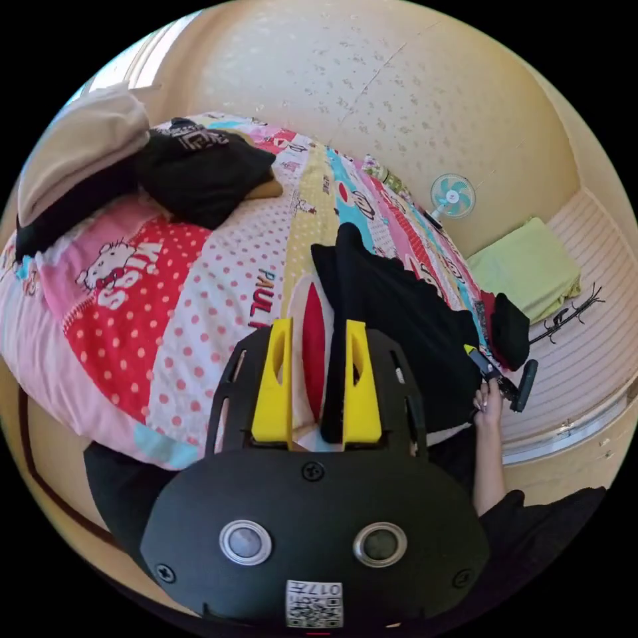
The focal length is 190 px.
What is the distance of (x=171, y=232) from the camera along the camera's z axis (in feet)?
0.664

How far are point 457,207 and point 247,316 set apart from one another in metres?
1.787

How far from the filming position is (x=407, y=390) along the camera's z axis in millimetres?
76

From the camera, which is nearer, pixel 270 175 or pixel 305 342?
pixel 305 342

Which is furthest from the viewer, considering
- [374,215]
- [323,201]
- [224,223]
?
[374,215]

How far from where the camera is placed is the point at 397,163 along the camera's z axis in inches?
44.36

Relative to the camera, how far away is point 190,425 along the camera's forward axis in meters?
0.126

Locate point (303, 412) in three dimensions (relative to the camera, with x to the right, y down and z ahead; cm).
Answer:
(-1.9, 8.7, 17.6)

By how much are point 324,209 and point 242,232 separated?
257mm

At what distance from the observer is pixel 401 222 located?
758 mm

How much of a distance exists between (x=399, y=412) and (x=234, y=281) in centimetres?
21.7

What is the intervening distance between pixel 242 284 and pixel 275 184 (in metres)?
0.286

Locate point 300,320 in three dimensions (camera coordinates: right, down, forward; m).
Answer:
(-0.027, -0.005, 0.226)

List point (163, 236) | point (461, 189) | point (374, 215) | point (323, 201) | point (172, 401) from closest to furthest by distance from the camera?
point (172, 401) < point (163, 236) < point (323, 201) < point (374, 215) < point (461, 189)

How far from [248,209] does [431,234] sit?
3.898 ft

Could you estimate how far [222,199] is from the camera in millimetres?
237

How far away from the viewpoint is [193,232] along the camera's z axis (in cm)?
21.8

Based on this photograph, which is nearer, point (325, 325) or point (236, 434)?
point (236, 434)

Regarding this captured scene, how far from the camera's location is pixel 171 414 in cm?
12.1

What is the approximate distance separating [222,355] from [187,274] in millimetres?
113

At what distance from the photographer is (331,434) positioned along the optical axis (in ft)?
0.586

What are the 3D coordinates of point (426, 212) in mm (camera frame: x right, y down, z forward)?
(911, -989, 1328)
